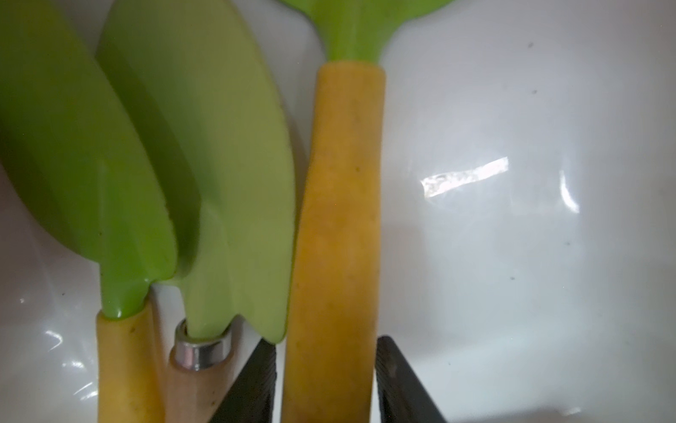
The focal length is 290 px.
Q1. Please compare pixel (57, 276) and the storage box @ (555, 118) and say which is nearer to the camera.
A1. the storage box @ (555, 118)

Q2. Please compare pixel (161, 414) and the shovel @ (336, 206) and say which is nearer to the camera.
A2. the shovel @ (336, 206)

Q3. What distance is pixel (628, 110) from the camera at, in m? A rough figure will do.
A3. about 0.07 m

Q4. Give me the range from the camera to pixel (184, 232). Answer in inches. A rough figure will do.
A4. about 3 in

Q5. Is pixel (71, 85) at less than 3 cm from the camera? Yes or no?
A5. no

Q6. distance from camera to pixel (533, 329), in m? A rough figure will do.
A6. about 0.10 m

